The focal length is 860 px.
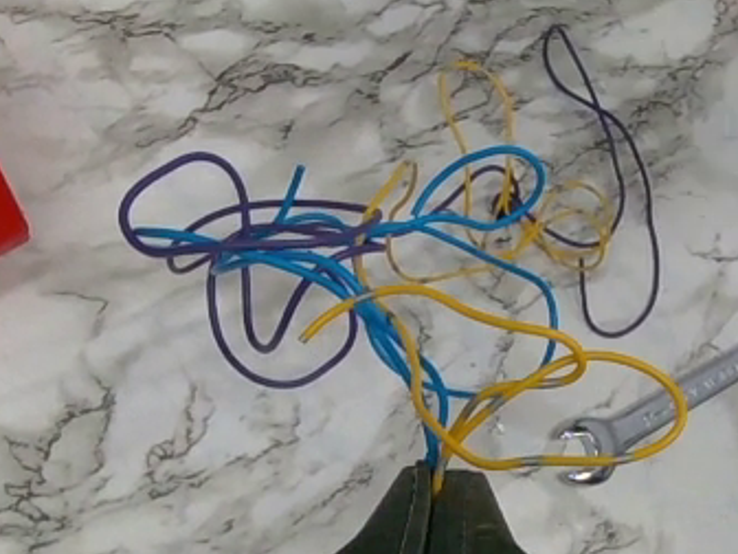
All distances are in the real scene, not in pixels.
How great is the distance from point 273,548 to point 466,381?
86mm

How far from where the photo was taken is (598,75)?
35.3 cm

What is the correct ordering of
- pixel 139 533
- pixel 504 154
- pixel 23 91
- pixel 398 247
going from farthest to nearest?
1. pixel 504 154
2. pixel 398 247
3. pixel 23 91
4. pixel 139 533

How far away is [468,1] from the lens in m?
0.341

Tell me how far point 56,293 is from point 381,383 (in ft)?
0.333

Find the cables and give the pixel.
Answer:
(411,264)

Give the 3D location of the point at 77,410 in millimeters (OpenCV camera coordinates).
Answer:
(-83, 39, 256)

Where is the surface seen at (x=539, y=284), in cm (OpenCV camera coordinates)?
(6.3, 0.3, 31.5)

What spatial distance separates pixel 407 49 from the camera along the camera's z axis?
326 mm

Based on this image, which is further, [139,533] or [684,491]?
[684,491]

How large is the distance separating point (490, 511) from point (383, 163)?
208 millimetres

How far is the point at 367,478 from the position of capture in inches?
10.89

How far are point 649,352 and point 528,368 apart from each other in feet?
0.181

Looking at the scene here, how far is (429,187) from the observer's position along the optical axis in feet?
1.027

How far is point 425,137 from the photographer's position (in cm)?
31.8

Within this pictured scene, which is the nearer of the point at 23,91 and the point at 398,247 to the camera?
the point at 23,91

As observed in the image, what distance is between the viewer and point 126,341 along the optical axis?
265 millimetres

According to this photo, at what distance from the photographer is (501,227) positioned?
0.317m
